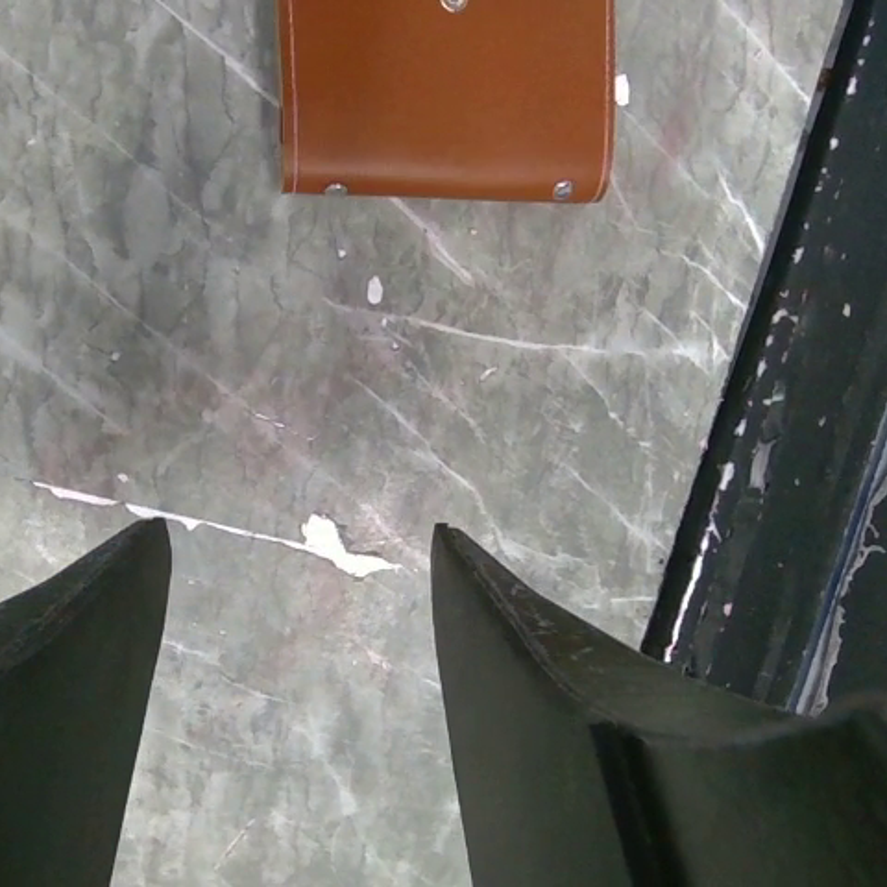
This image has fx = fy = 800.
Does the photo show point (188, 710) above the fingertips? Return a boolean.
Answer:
False
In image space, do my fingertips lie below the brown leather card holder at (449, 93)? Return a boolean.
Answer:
True
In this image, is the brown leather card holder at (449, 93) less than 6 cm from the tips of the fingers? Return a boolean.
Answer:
False
